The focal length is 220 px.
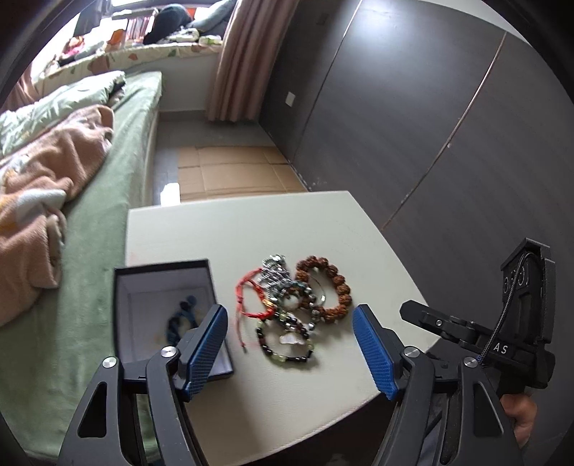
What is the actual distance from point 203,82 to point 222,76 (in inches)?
8.35

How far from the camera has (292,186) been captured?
1.197 metres

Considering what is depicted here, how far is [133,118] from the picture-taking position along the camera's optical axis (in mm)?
460

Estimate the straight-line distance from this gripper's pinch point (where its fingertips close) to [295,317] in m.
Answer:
0.131

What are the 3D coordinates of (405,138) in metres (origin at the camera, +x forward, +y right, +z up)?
(0.632, 0.413, 0.391)

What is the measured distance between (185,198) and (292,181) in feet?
1.995

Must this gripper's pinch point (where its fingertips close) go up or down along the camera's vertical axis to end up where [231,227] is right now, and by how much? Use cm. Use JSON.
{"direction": "up", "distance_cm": 6.7}

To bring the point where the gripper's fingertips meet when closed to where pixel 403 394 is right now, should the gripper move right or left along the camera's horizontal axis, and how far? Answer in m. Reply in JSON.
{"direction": "right", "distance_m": 0.040}

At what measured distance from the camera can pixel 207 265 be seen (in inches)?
8.19

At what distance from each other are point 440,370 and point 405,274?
1.114 ft

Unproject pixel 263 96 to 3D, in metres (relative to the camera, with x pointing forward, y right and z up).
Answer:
(1.433, -0.197, 1.206)

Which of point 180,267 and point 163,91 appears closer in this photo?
point 180,267

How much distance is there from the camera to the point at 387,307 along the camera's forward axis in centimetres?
31.1

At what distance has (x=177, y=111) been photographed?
1280 millimetres

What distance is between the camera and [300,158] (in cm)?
122.1

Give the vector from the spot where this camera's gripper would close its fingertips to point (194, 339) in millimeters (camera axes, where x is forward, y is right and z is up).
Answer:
(-50, -39, -3)

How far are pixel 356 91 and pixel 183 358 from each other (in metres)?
1.054

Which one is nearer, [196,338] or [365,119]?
[196,338]

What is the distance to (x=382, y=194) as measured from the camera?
783mm

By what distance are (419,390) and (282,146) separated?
1.511 meters

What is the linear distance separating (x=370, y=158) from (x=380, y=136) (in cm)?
10.8

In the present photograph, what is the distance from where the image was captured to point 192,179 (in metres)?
1.012

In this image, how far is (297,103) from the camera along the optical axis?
1.136m

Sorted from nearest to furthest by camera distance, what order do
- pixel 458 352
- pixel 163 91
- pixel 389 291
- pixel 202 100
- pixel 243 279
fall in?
pixel 243 279, pixel 389 291, pixel 458 352, pixel 163 91, pixel 202 100

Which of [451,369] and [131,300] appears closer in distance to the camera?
[451,369]

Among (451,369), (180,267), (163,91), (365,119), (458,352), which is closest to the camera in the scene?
(451,369)

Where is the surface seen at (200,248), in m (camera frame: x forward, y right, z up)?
(0.282, -0.120, 0.000)
